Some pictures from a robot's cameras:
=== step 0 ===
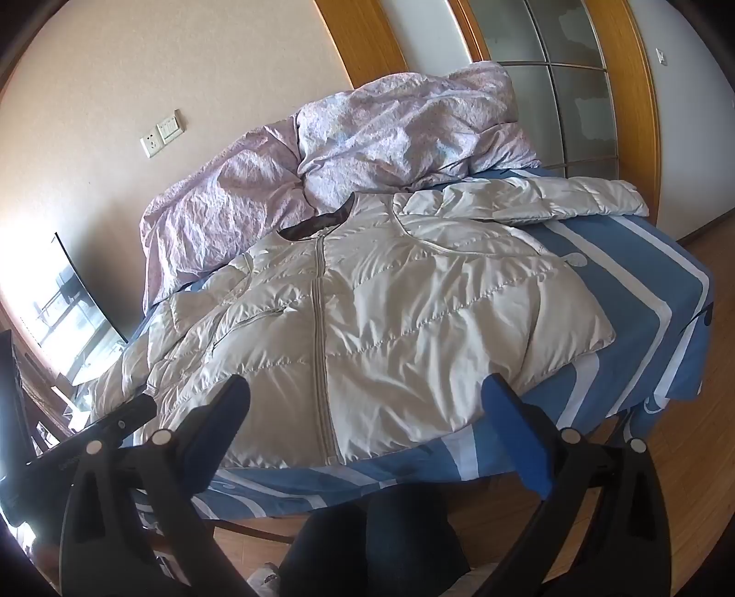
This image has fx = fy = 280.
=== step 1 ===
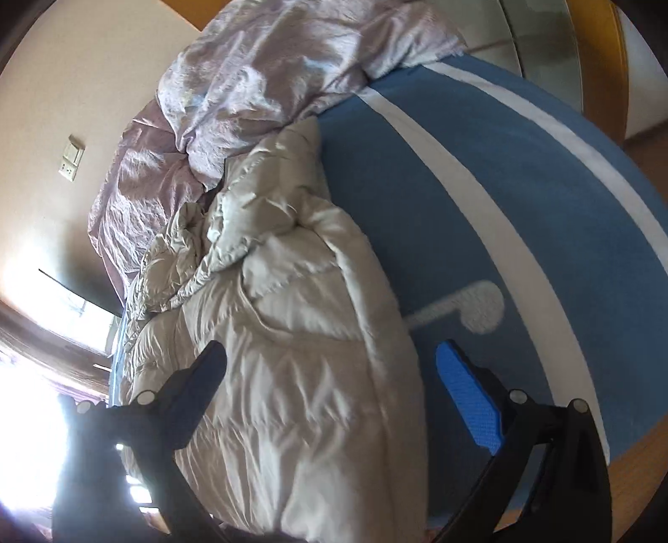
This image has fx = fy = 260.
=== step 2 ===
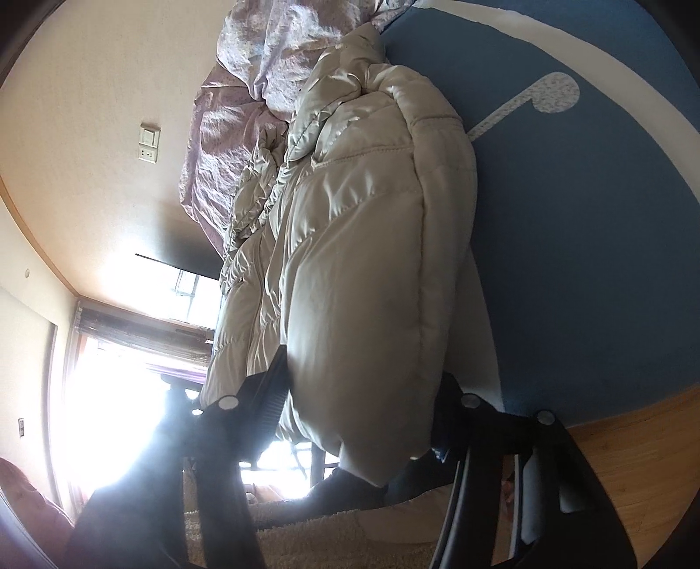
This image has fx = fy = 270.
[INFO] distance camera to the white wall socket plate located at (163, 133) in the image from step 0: 0.593 metres.
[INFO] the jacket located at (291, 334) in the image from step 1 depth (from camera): 0.181 metres.
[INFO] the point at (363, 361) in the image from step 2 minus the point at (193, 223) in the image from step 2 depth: -1.001 metres.
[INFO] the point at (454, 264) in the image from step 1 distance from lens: 0.171 metres.
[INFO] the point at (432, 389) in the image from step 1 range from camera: 0.142 metres.
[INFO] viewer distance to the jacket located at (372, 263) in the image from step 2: 0.103 metres.
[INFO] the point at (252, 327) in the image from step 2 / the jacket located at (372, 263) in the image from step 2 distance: 0.226 metres.
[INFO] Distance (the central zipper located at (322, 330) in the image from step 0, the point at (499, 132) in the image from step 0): 0.633 metres.
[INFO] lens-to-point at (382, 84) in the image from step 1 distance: 0.351 metres.
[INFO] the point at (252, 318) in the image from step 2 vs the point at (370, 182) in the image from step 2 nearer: The point at (370, 182) in the image from step 2.
